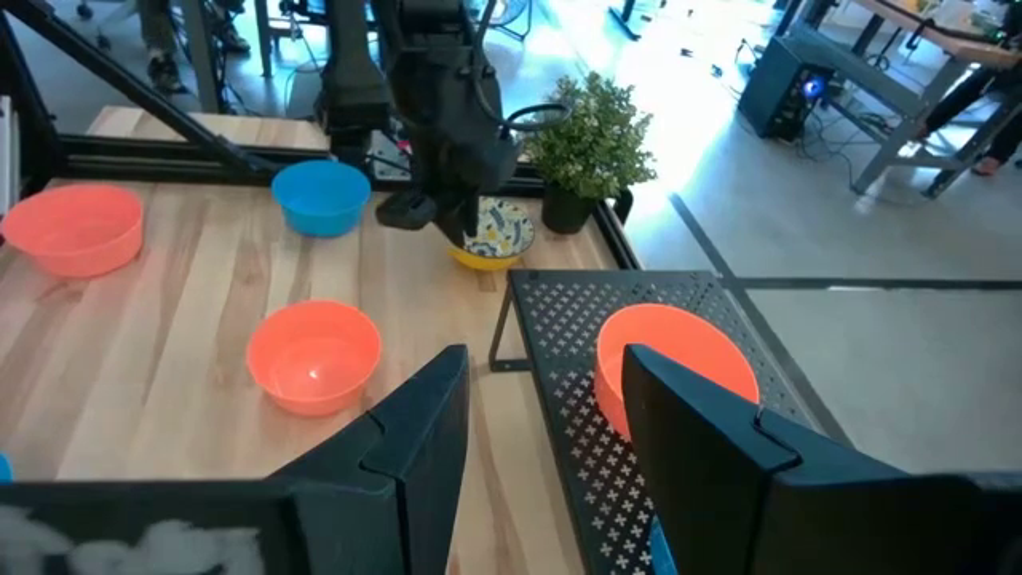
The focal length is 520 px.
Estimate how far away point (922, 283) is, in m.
2.56
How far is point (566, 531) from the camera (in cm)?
45.4
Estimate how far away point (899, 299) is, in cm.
243.1
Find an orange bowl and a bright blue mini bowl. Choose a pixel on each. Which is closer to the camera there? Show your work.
Orange bowl: pixel (658, 326), depth ~ 40.4 cm
Bright blue mini bowl: pixel (321, 189), depth ~ 69.5 cm
Depths: 40.4 < 69.5
Closer: orange bowl
